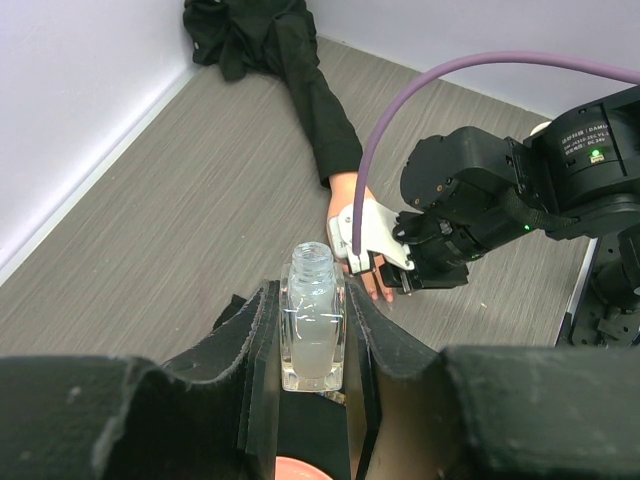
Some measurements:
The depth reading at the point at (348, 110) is 66 cm.
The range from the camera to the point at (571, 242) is 55 cm.
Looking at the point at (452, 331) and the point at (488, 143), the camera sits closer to the point at (488, 143).
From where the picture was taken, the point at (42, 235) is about 59 cm away.
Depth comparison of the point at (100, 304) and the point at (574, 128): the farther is the point at (100, 304).
